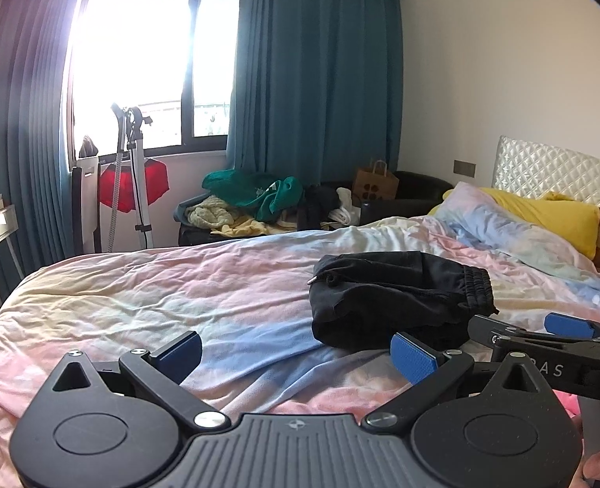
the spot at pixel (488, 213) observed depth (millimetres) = 978
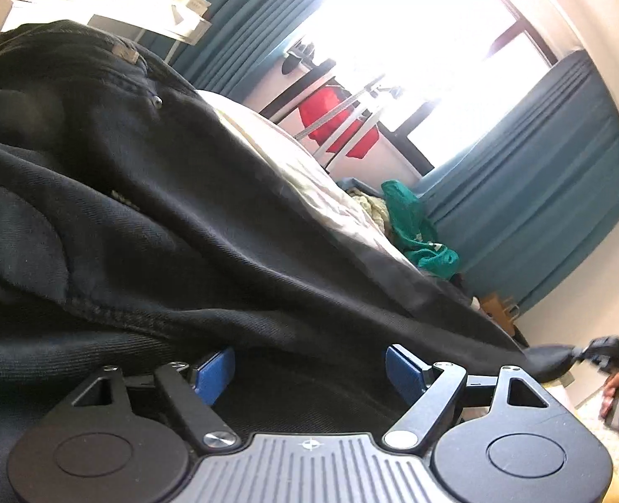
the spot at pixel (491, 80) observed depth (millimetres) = 1557
